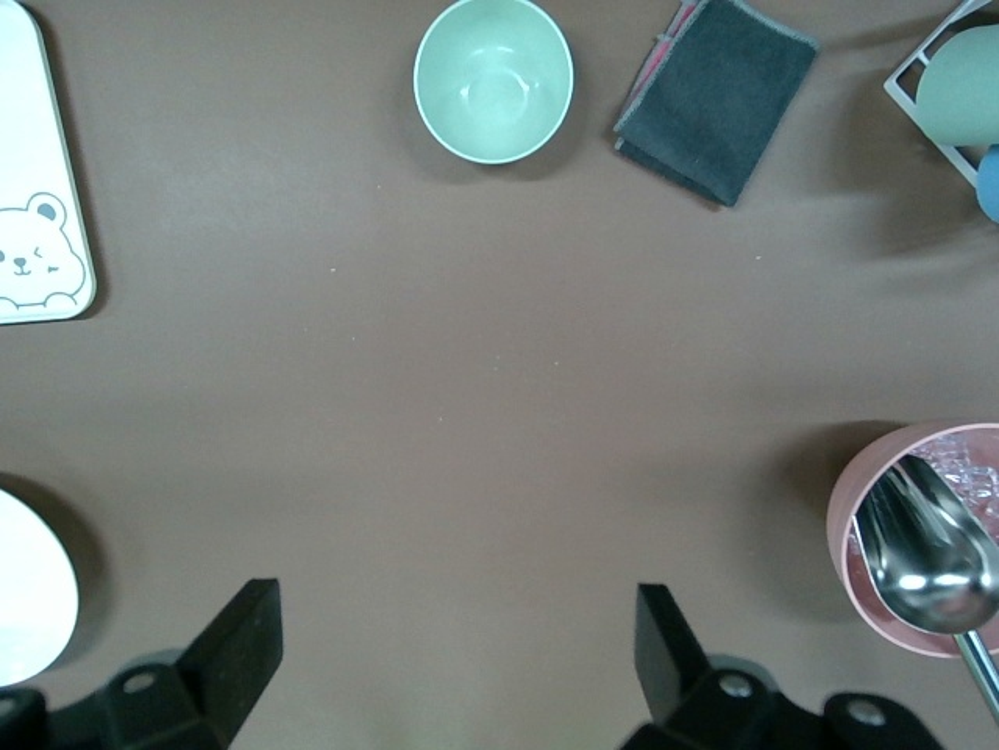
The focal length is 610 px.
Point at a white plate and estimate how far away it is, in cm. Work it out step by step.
Position in the image: (47, 269)
Edges: (47, 63), (47, 319)
Size in the image = 319 − 63 = 256 px
Physical size ≈ 22.0 cm
Depth = focal length × physical size ÷ size in the image = 610 × 22.0 ÷ 256 = 52.4 cm
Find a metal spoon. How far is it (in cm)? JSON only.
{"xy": [931, 555], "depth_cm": 48.6}
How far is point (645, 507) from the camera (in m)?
0.56
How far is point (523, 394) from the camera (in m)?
0.55
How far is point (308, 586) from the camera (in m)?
0.59
